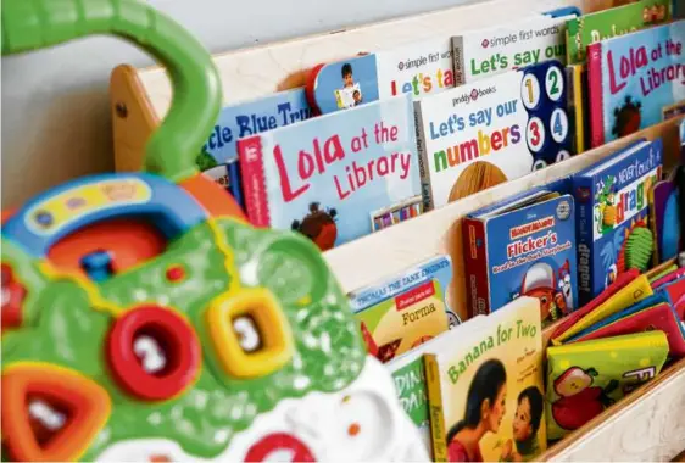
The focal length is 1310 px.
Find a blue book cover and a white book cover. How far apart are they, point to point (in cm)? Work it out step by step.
Blue book cover: at (332, 171), depth: about 160.8 cm
White book cover: at (472, 138), depth: about 176.9 cm
Gap across the image: about 19.5 cm
Depth gap = 176.9 - 160.8 = 16.1 cm
Total distance = sqrt(gap across the image^2 + depth gap^2) = sqrt(19.5^2 + 16.1^2) = 25.3 cm
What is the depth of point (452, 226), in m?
1.696
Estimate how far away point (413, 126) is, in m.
1.684
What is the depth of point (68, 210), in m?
1.247
